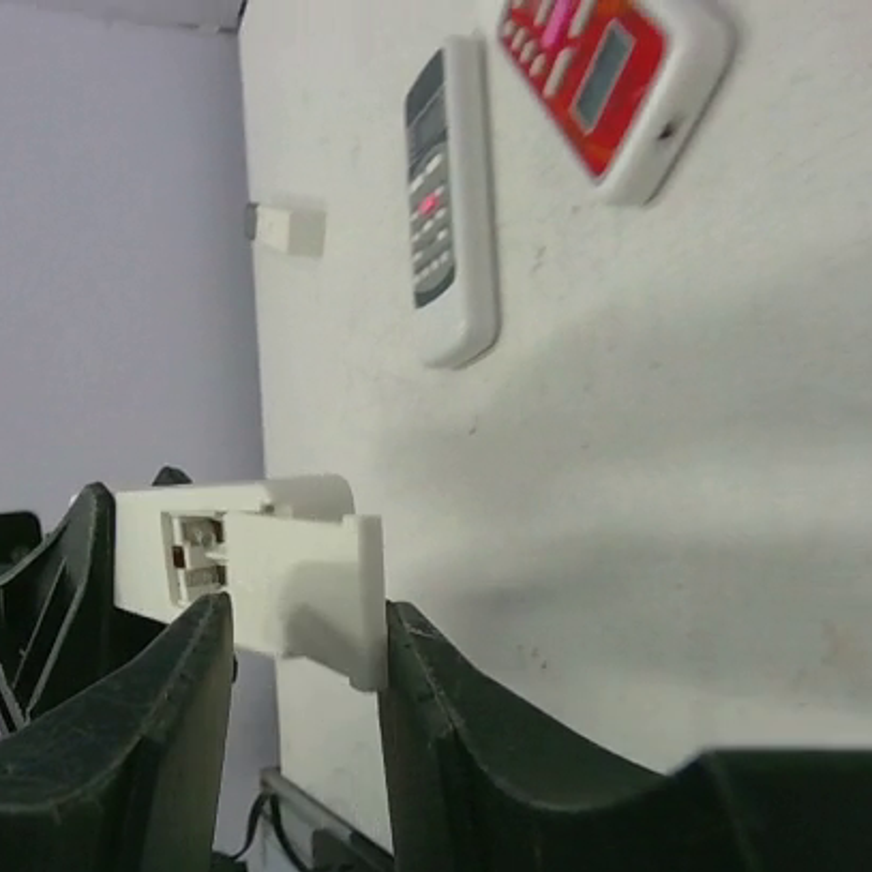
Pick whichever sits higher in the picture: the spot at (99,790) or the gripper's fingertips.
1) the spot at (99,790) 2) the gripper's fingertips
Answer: 2) the gripper's fingertips
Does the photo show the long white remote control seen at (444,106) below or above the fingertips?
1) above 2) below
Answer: 1) above
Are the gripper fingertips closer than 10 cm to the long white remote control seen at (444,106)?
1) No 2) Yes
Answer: 1) No
